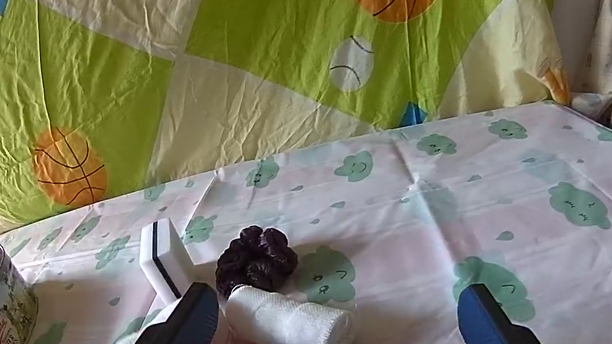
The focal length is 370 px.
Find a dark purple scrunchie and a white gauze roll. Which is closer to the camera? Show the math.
Dark purple scrunchie: pixel (259, 258), depth ≈ 26.2 cm
White gauze roll: pixel (310, 332), depth ≈ 18.4 cm
Compare the depths: 18.4 < 26.2
Closer to the camera: white gauze roll
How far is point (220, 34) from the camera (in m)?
0.42
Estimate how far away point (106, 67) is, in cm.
40.6
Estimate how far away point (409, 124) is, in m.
0.49
